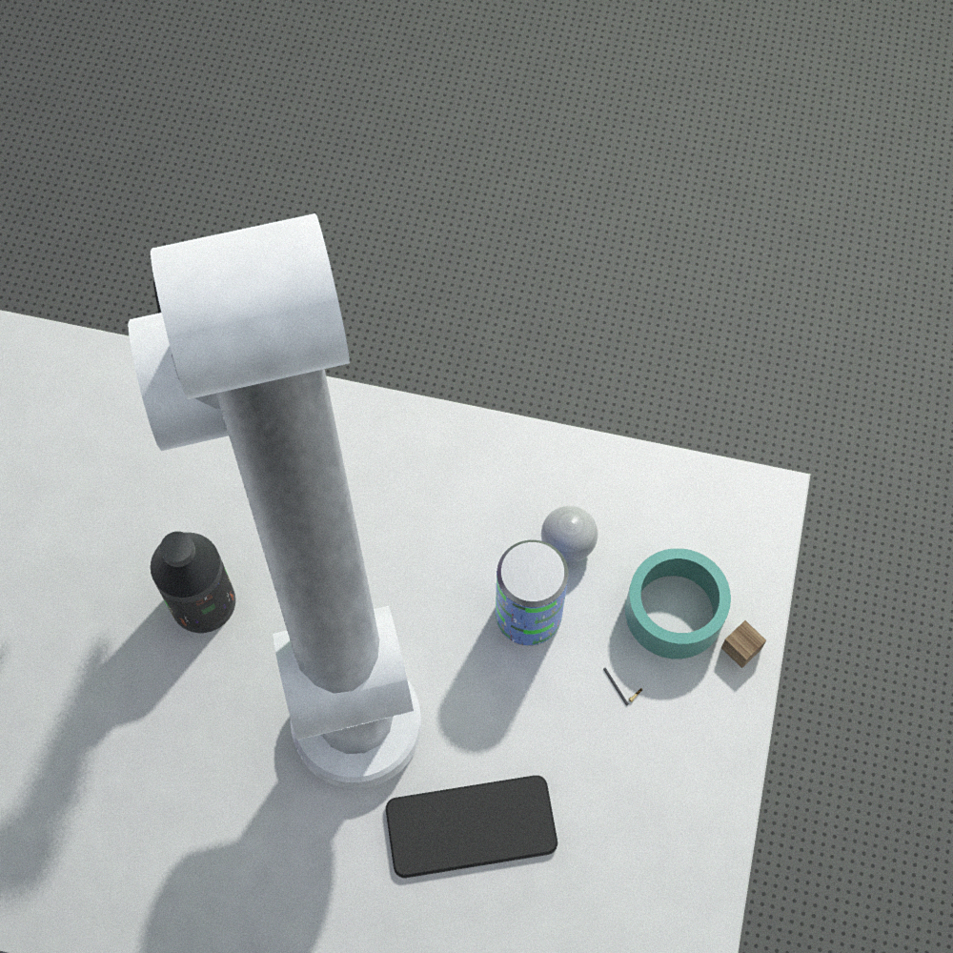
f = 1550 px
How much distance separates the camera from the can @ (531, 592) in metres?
1.41
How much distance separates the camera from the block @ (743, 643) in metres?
1.49
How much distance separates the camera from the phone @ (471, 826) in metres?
1.44
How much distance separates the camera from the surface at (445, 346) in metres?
2.62
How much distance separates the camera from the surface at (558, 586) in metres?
1.41
